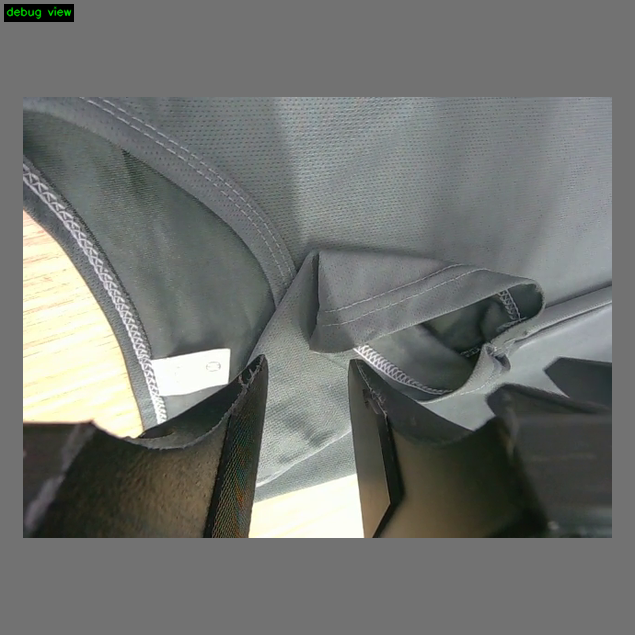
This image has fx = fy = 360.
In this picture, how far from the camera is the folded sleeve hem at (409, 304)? about 15.5 centimeters
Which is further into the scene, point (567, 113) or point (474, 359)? point (474, 359)
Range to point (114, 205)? about 11.4 centimeters
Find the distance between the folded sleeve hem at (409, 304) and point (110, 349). about 12.3 centimeters
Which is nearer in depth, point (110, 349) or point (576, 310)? point (110, 349)
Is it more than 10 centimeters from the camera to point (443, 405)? yep
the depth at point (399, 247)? about 16.2 centimeters
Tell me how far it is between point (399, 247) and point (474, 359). about 8.7 centimeters
